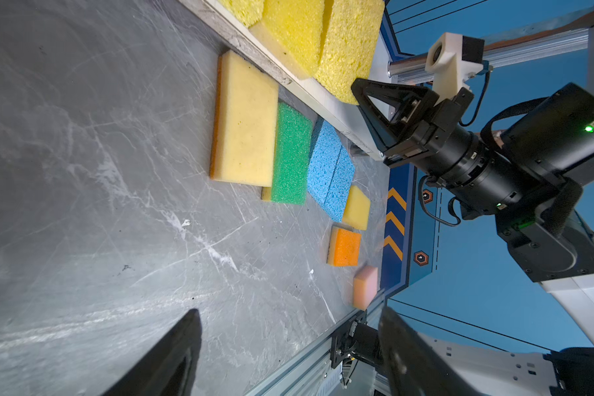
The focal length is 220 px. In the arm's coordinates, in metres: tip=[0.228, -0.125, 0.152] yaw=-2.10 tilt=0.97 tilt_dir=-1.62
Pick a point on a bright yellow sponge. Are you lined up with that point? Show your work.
Bright yellow sponge: pixel (289, 28)
Where the gripper would land if lowered straight down: (148, 253)
Gap right in the image: about 0.073 m
Gap up in the image: about 0.166 m
Image right, in the arm's axes = (cos(yaw), sin(yaw)) = (cos(-2.10), sin(-2.10)) = (-0.505, -0.863)
Image up, in the arm's axes = (-sin(yaw), cos(yaw)) = (0.863, -0.505)
Move = gap right * image right + gap up * image up = 0.073 * (-0.505, -0.863) + 0.166 * (0.863, -0.505) = (0.106, -0.147) m
Target = tip + move = (0.228, -0.125) + (0.106, -0.147) = (0.334, -0.272) m
Length of the move = sqrt(0.106^2 + (-0.147)^2) = 0.181 m
Lined up (within 0.02 m)? 0.181 >= 0.02, so no
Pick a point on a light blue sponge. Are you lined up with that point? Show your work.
Light blue sponge: pixel (326, 146)
Where the gripper would land if lowered straight down: (148, 253)
Gap right in the image: about 0.270 m
Gap up in the image: about 0.106 m
Image right, in the arm's axes = (cos(yaw), sin(yaw)) = (cos(-2.10), sin(-2.10)) = (-0.505, -0.863)
Image up, in the arm's axes = (-sin(yaw), cos(yaw)) = (0.863, -0.505)
Move = gap right * image right + gap up * image up = 0.270 * (-0.505, -0.863) + 0.106 * (0.863, -0.505) = (-0.045, -0.287) m
Target = tip + move = (0.228, -0.125) + (-0.045, -0.287) = (0.183, -0.412) m
Length of the move = sqrt((-0.045)^2 + (-0.287)^2) = 0.291 m
Lined up (within 0.02 m)? 0.291 >= 0.02, so no
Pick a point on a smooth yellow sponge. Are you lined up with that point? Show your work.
Smooth yellow sponge: pixel (243, 151)
Where the gripper would land if lowered straight down: (148, 253)
Gap right in the image: about 0.083 m
Gap up in the image: about 0.081 m
Image right, in the arm's axes = (cos(yaw), sin(yaw)) = (cos(-2.10), sin(-2.10)) = (-0.505, -0.863)
Image up, in the arm's axes = (-sin(yaw), cos(yaw)) = (0.863, -0.505)
Move = gap right * image right + gap up * image up = 0.083 * (-0.505, -0.863) + 0.081 * (0.863, -0.505) = (0.028, -0.113) m
Target = tip + move = (0.228, -0.125) + (0.028, -0.113) = (0.256, -0.238) m
Length of the move = sqrt(0.028^2 + (-0.113)^2) = 0.116 m
Lined up (within 0.02 m)? 0.116 >= 0.02, so no
